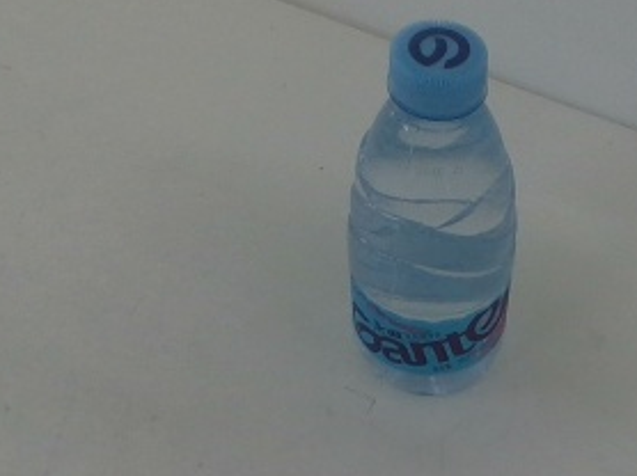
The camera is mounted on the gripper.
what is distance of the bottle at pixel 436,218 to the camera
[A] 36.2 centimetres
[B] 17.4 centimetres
A
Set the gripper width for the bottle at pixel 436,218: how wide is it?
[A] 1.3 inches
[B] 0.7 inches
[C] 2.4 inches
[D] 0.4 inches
C
